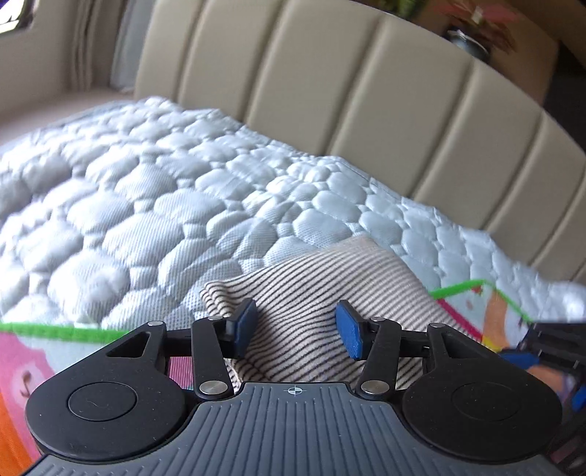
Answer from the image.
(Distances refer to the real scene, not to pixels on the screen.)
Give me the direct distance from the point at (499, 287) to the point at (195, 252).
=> 0.481 metres.
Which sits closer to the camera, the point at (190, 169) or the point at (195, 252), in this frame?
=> The point at (195, 252).
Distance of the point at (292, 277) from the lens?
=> 0.154 metres.
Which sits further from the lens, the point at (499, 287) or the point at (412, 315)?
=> The point at (499, 287).
